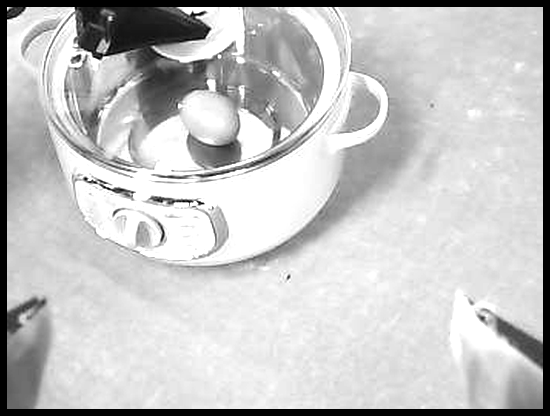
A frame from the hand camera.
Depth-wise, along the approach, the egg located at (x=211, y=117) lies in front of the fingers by 43 cm.
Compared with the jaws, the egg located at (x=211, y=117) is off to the left.
